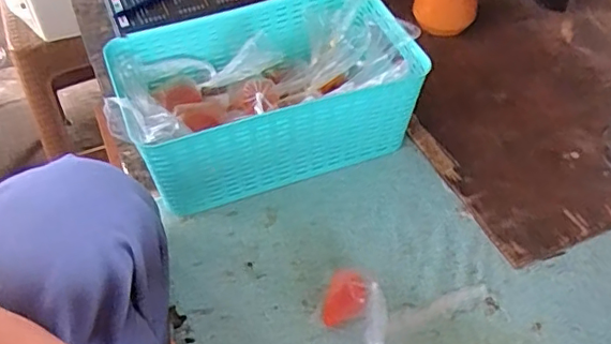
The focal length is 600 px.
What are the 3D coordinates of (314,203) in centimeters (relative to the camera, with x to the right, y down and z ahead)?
(0.9, 3.1, 59.1)

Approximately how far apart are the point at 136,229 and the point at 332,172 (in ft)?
0.906

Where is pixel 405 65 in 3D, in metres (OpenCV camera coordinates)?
(0.094, -0.100, 0.565)

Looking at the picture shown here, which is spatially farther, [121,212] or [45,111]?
[45,111]

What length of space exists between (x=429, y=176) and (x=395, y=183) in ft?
0.117

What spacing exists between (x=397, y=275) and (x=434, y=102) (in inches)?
8.87

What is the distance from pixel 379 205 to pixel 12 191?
33.7 centimetres

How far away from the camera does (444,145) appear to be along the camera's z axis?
63.0 cm

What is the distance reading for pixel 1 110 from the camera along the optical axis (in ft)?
5.904

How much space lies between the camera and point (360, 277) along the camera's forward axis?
0.489m

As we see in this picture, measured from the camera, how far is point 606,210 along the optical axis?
1.864 feet

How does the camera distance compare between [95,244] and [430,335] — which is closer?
[95,244]

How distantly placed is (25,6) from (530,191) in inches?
44.02

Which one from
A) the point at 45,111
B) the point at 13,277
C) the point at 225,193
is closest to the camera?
the point at 13,277

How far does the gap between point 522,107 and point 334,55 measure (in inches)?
8.74

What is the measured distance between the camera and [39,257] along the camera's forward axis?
13.79 inches

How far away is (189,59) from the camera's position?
24.50 inches

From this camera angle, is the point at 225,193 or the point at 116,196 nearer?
the point at 116,196

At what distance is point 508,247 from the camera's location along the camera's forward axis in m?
0.548

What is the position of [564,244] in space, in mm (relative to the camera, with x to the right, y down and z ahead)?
(232, 65, 547)

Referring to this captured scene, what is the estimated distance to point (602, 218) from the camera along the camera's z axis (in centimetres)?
56.3

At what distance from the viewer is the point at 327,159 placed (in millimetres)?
604

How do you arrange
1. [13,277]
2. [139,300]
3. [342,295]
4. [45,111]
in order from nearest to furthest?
1. [13,277]
2. [139,300]
3. [342,295]
4. [45,111]
